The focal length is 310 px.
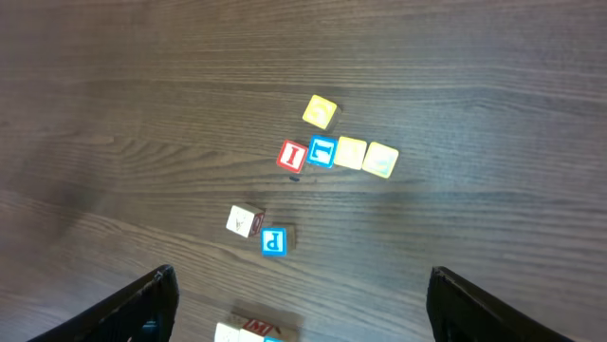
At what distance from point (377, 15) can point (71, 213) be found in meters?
0.53

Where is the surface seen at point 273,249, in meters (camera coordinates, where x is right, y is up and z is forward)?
(-0.030, -0.089, 0.343)

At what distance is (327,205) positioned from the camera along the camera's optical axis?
0.36 m

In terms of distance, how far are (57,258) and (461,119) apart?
0.62 m

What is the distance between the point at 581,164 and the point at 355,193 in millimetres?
212

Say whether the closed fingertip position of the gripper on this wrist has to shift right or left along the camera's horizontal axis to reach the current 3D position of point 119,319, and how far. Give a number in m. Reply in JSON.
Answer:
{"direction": "left", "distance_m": 0.039}

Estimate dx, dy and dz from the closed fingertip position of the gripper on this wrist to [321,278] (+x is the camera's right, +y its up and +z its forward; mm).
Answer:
(25, -91, 260)

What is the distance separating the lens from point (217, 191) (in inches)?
15.86

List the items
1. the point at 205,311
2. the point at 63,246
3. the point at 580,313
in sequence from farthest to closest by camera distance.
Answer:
the point at 63,246 > the point at 205,311 > the point at 580,313

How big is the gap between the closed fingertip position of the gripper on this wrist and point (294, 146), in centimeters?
25.2

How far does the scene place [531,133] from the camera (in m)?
0.30

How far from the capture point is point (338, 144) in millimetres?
325

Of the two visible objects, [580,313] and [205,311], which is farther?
[205,311]

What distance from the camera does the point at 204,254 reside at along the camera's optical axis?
1.328 ft

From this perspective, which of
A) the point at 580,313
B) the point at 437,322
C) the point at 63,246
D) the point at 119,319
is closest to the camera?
the point at 119,319

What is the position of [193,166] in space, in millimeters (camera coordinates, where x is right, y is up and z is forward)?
(-146, 4, 416)

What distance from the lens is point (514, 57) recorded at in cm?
30.3

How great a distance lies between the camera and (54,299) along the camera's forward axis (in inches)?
19.19

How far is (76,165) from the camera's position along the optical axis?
0.48 metres

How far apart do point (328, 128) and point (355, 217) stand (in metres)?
0.10

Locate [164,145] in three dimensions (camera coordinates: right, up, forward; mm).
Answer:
(-192, 33, 433)

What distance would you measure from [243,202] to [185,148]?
0.12 m

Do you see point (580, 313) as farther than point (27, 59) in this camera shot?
No

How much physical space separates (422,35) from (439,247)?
227 millimetres

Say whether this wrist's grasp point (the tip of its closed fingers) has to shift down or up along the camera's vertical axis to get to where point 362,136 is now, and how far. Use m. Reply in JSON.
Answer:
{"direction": "up", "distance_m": 0.072}

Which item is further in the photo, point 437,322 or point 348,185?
point 348,185

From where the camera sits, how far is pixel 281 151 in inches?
13.55
